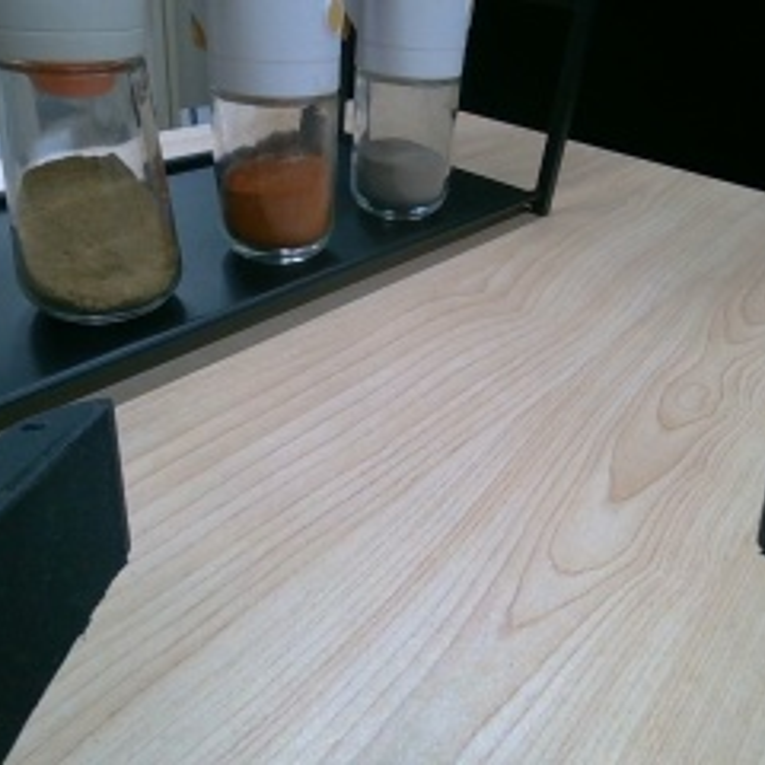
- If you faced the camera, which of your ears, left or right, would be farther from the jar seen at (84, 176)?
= left
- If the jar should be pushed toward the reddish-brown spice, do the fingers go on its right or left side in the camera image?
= left
